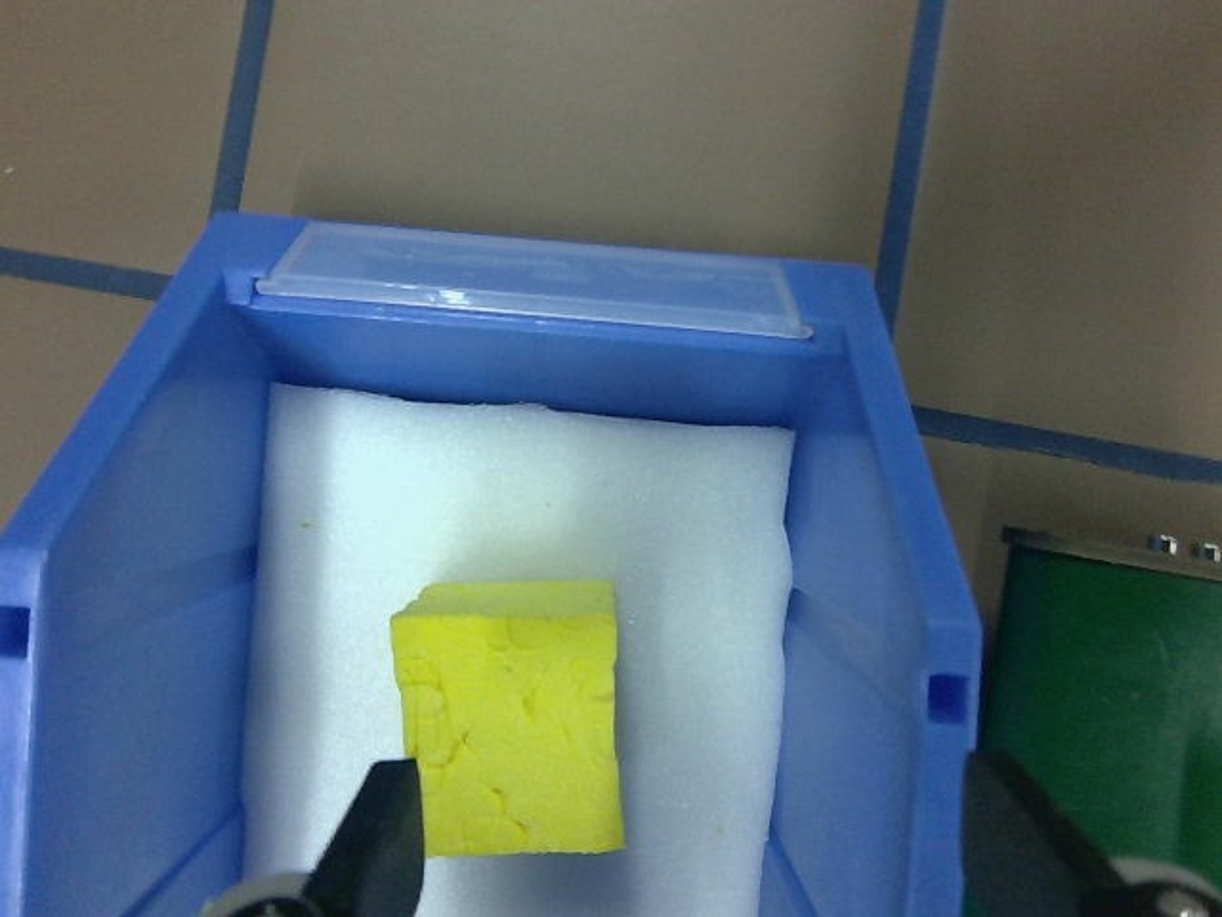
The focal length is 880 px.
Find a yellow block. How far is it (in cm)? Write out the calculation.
Position in the image: (503, 663)
Endpoints: (502, 583), (512, 852)
Size in pixels = sqrt((512 - 502)^2 + (852 - 583)^2) = 269 px
True size: about 7.4 cm
Distance = focal length * true size / size in pixels = 880 * 7.4 / 269 = 24.2 cm
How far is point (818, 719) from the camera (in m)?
0.248
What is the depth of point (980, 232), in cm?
31.9
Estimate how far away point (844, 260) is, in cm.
31.8
